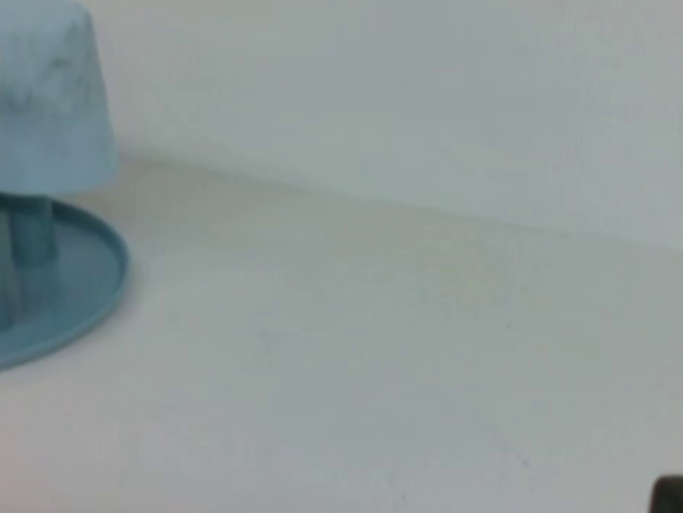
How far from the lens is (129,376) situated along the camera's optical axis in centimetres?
40.0

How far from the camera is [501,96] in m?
0.522

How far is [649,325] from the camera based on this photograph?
473 millimetres

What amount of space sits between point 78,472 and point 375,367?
147 mm

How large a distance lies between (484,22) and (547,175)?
10.2cm

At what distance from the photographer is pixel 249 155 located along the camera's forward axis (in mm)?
578

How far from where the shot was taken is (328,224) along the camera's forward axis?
0.535m

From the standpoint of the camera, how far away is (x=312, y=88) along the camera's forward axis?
1.791 ft

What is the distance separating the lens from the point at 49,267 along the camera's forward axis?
1.499ft

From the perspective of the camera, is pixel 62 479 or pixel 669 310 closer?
pixel 62 479

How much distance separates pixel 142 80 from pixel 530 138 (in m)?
0.250

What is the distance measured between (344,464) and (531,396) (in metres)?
0.105

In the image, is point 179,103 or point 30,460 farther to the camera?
point 179,103

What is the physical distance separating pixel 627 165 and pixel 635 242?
52mm

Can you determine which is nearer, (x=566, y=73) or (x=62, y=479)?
(x=62, y=479)

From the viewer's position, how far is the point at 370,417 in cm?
38.9

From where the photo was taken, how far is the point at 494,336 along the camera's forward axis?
0.453 meters

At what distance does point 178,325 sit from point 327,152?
0.180 metres

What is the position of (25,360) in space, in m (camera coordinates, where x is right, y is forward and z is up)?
(-0.144, 0.399, -0.048)

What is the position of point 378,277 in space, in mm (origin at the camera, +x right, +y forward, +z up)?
(21, 490, -12)

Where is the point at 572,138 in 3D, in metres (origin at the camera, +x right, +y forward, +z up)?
(0.139, 0.525, 0.071)
